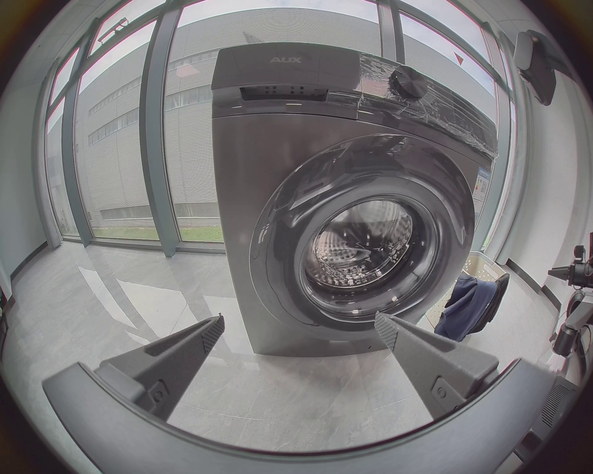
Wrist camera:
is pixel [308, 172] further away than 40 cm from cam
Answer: no
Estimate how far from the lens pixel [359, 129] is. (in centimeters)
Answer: 19.4 cm
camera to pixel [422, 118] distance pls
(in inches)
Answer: 6.7 in
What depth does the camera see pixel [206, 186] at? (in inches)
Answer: 37.8 in
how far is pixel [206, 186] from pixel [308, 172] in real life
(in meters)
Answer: 1.005 m
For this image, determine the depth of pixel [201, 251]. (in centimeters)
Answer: 110.8 cm
